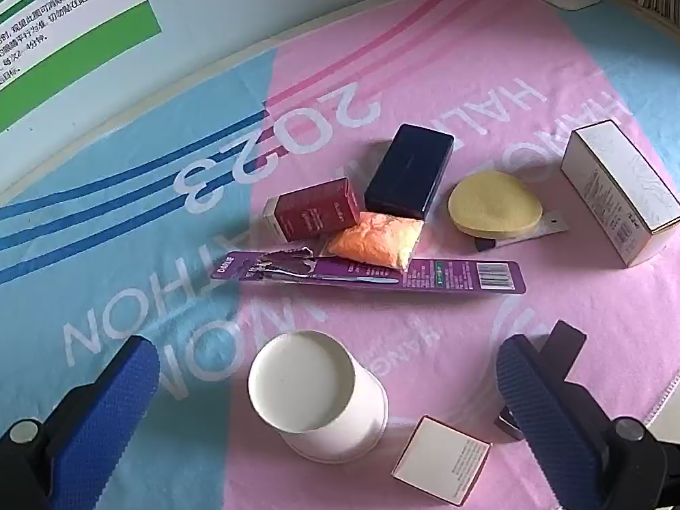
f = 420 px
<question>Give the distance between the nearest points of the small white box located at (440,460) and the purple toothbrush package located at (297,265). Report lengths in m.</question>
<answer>0.092m.</answer>
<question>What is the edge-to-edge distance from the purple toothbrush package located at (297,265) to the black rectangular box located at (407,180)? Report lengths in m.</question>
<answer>0.032m.</answer>
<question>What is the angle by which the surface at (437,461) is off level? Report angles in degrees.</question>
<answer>0 degrees.</answer>
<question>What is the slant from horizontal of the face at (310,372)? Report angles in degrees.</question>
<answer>1 degree.</answer>
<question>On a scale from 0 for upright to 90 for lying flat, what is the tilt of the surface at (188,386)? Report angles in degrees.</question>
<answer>90 degrees.</answer>
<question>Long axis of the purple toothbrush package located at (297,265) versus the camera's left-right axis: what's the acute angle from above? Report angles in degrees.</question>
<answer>7 degrees.</answer>
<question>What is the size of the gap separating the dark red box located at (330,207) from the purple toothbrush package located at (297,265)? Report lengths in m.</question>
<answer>0.010m.</answer>
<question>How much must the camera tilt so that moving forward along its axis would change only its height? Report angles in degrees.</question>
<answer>33 degrees.</answer>
